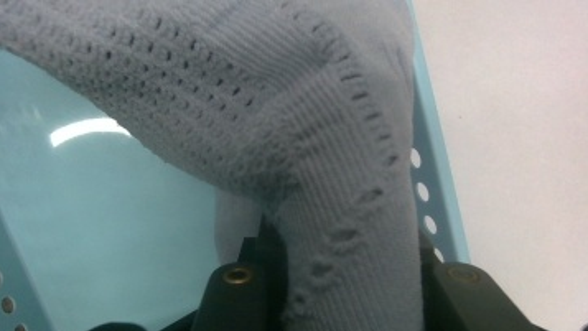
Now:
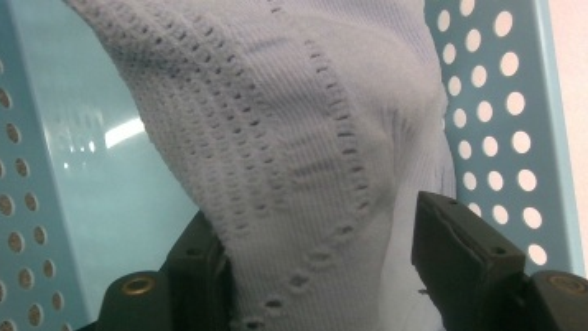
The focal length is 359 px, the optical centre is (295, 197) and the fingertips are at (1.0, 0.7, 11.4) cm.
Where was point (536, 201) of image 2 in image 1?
[430, 210]
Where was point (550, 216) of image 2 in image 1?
[441, 222]
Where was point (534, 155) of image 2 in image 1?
[423, 169]
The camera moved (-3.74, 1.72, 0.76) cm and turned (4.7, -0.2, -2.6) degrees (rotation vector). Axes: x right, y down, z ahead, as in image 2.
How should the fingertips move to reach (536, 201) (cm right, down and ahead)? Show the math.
Same point in image 1: (430, 210)
Lens distortion: small
Without the rotation = (430, 210) rotated by (-4.7, 0.2, 2.6) degrees = (431, 246)
Parallax in x = 431 - 536 = -105 px
Pixels from centre = 431 - 295 = 136 px
Depth = (focal length * move right - pixels from centre * move ahead) / parallax = (359 * (-3.74) - 136 * 0.76) / (-105) = (-1342.66 - 103.36) / (-105) = -1446.02 / (-105) = 13.8 cm
Right of the camera = (x - centre x) * depth / focal length = (536 - 295) * 13.8 / 359 = 9.3 cm
Down from the camera = (y - centre y) * depth / focal length = (201 - 197) * 13.8 / 359 = 0.2 cm
Offset = (right, down, depth) - fingertips = (9.3, 0.2, 13.8) - (1.0, 0.7, 11.4) = (8.3, -0.5, 2.4) cm
Between the fingers? no
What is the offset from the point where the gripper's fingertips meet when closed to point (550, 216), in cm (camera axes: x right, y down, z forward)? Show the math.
Same point in image 1: (441, 222)
Lens distortion: small
Without the rotation = (441, 222) rotated by (-4.7, 0.2, 2.6) degrees = (442, 259)
Parallax in x = 442 - 550 = -108 px
Pixels from centre = 442 - 295 = 147 px
Depth = (focal length * move right - pixels from centre * move ahead) / parallax = (359 * (-3.74) - 147 * 0.76) / (-108) = (-1342.66 - 111.72) / (-108) = -1454.38 / (-108) = 13.5 cm
Right of the camera: about 9.8 cm
Down from the camera: about 0.7 cm
Offset = (right, down, depth) - fingertips = (9.8, 0.7, 13.5) - (1.0, 0.7, 11.4) = (8.8, 0.0, 2.1) cm
Between the fingers? no
